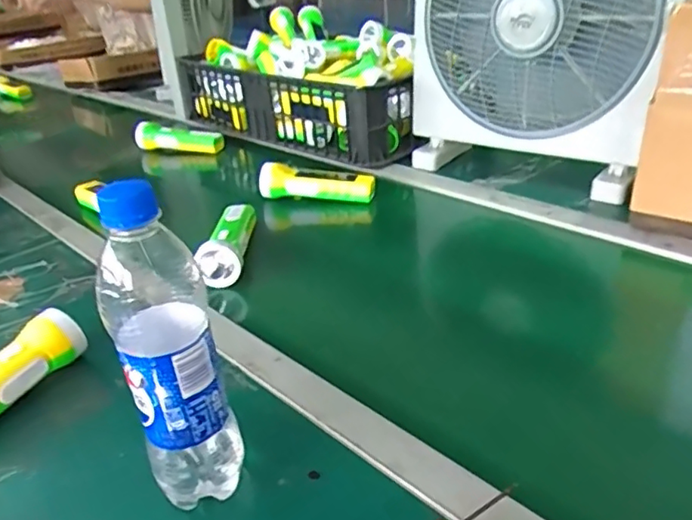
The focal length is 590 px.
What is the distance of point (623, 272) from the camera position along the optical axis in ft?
2.560

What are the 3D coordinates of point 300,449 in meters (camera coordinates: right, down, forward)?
(-0.035, 0.146, 0.454)

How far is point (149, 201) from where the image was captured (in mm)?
331

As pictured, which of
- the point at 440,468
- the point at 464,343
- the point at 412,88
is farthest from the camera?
the point at 464,343

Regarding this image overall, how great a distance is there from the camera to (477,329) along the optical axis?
1074 millimetres

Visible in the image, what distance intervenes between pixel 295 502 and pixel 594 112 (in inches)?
25.91

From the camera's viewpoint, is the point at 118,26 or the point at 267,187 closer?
the point at 267,187

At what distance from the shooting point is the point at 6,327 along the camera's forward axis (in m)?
0.637

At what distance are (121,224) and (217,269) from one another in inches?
14.43

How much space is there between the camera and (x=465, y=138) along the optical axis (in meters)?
1.078

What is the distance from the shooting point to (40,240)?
82.4cm

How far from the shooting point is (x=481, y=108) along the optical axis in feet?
3.039

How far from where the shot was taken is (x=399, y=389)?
3.844 ft

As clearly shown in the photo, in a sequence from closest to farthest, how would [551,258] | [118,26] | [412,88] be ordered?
1. [551,258]
2. [412,88]
3. [118,26]

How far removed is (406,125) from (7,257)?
2.155 ft

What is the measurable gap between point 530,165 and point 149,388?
78.5 centimetres

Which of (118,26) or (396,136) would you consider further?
(118,26)

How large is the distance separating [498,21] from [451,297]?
484 millimetres

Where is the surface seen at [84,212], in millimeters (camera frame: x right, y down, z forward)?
(-420, -76, 947)

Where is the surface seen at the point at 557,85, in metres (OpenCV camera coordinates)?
(0.300, -0.248, 0.837)

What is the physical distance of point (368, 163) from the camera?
1.006 m

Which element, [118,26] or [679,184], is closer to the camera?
[679,184]

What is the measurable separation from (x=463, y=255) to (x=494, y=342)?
167mm
